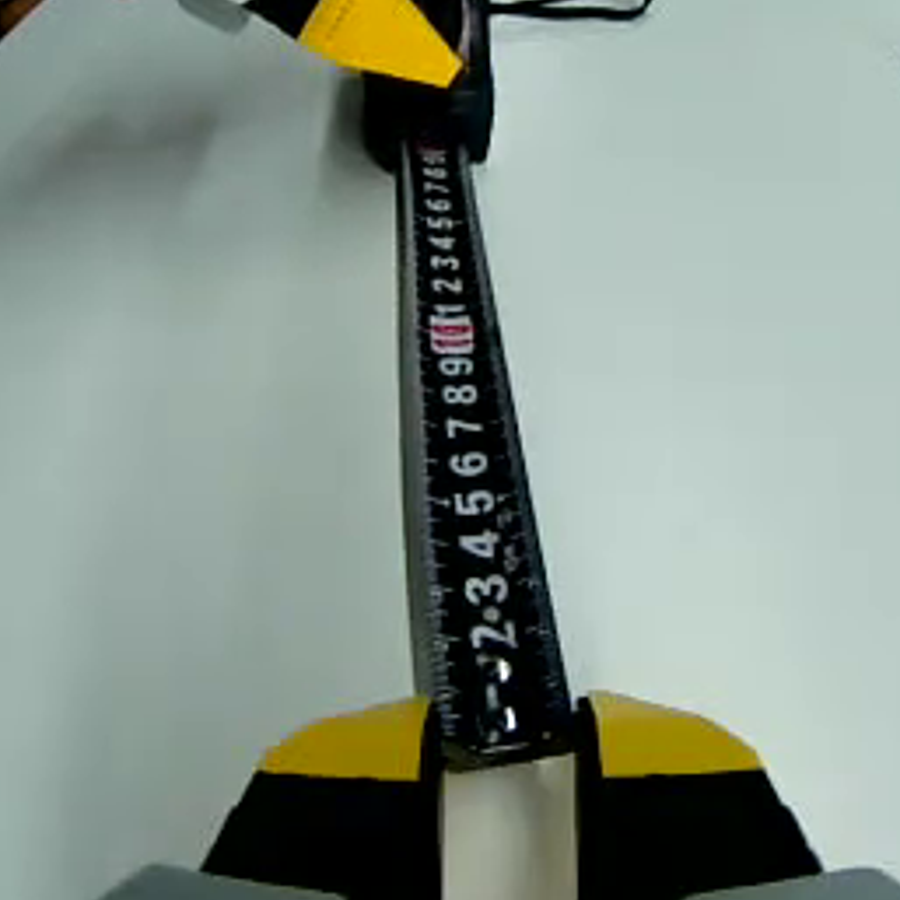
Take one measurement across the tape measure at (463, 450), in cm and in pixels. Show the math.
Physical size ≈ 2.4 cm
Endpoints: (406, 462), (516, 440)
Apparent size = √((516 − 406)² + (462 − 440)²) = 112 px
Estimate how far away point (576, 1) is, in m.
0.370
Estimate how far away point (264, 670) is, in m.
0.138
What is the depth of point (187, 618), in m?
0.145
